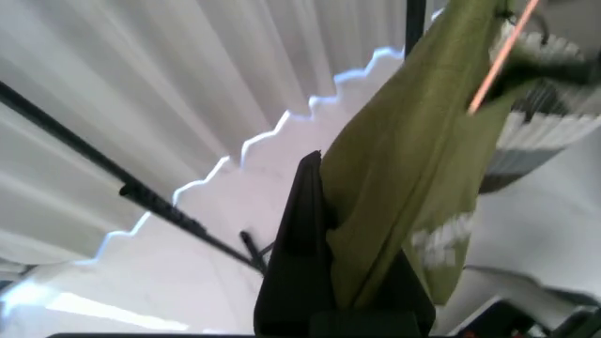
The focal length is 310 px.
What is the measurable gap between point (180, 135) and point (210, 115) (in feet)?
0.50

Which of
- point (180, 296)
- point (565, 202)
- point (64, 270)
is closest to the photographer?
point (565, 202)

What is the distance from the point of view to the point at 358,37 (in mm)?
1420

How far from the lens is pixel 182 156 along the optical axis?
52.75 inches

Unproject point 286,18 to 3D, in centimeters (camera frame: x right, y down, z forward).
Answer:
(-5.0, -58.4, 116.4)

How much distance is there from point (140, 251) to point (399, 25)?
160.9 centimetres

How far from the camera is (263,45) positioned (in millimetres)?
1200

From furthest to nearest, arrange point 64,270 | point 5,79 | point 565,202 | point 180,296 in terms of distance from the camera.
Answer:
point 64,270 > point 180,296 > point 565,202 > point 5,79

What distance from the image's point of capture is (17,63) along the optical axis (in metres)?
0.84

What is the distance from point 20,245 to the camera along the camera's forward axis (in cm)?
121.0

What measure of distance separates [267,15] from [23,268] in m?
1.58

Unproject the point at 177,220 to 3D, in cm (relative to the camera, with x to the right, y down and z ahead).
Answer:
(-28.0, 11.5, 69.6)

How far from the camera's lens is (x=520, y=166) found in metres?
0.93

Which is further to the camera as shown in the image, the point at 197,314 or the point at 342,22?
the point at 342,22

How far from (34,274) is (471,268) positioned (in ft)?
6.27

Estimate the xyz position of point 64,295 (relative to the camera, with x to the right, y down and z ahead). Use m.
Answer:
(-1.063, 0.564, 1.354)

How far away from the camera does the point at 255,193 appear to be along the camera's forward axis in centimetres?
138.6

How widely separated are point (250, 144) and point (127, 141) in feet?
1.82

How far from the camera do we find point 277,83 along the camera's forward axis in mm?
1373

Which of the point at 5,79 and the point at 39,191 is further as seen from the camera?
the point at 39,191

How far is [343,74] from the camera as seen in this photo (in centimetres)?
157.4

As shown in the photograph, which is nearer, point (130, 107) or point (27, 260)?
point (130, 107)

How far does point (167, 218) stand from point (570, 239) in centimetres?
122.9
